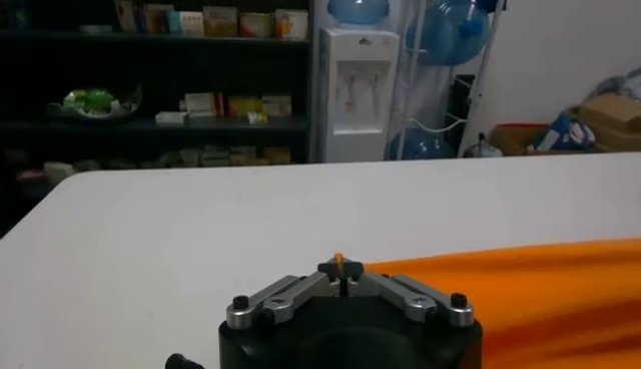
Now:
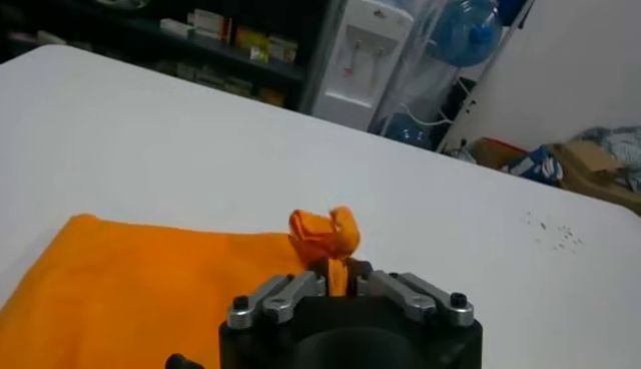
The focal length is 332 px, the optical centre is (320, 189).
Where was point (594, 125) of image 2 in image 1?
[606, 77]
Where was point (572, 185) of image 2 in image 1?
[608, 143]
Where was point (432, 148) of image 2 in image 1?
[451, 154]
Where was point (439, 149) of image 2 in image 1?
[460, 151]
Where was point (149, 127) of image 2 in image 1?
[207, 235]
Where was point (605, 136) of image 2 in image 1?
[621, 84]
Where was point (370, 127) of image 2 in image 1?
[385, 152]
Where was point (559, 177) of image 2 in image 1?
[592, 139]
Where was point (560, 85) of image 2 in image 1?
[556, 51]
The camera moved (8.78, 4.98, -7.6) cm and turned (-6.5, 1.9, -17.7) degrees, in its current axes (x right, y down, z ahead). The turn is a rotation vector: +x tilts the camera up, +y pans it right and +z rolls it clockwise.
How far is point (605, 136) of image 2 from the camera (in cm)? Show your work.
Match in image 1: (621, 84)
Lens distortion: small
Corrected for the turn = (621, 84) rotated by (6.5, -1.9, 17.7) degrees = (632, 142)
Parallax in x = 632 − 605 = 27 px
Pixels from centre = 632 − 320 = 312 px
Depth = (focal length × move right − pixels from centre × move ahead) ÷ parallax = (332 × 8.78 − 312 × (-7.6)) ÷ 27 = (2914.96 − (-2371.2)) ÷ 27 = 5286.16 ÷ 27 = 195.8 cm
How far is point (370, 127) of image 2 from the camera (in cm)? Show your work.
Match in image 1: (385, 152)
Lens distortion: small
Corrected for the turn = (385, 152) rotated by (6.5, -1.9, 17.7) degrees = (389, 134)
Parallax in x = 389 − 370 = 19 px
Pixels from centre = 389 − 320 = 69 px
Depth = (focal length × move right − pixels from centre × move ahead) ÷ parallax = (332 × 8.78 − 69 × (-7.6)) ÷ 19 = (2914.96 − (-524.4)) ÷ 19 = 3439.36 ÷ 19 = 181.0 cm
